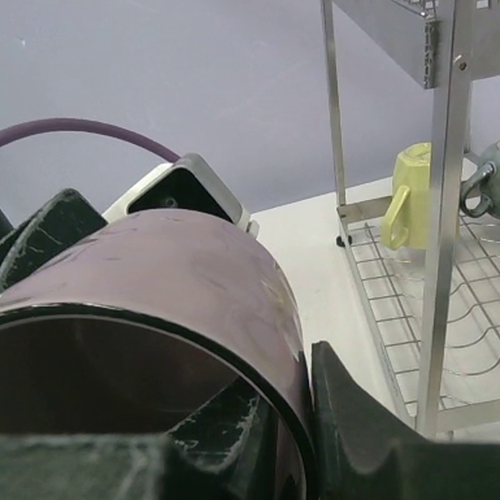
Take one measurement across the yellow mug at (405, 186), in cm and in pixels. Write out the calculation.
Real size ~ 11.6 cm
Edges: (404, 246), (406, 148)
Size in the image = sqrt((406 - 404)**2 + (246 - 148)**2) = 98 px
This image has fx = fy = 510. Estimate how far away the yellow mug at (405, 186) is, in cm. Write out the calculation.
Distance from the camera = focal length * real size / size in the image = 510 * 11.6 / 98 = 60.4 cm
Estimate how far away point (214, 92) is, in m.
0.797
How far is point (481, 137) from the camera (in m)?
0.889
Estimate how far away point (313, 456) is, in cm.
10.3
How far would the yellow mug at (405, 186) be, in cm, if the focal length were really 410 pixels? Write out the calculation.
Distance from the camera = focal length * real size / size in the image = 410 * 11.6 / 98 = 48.5 cm
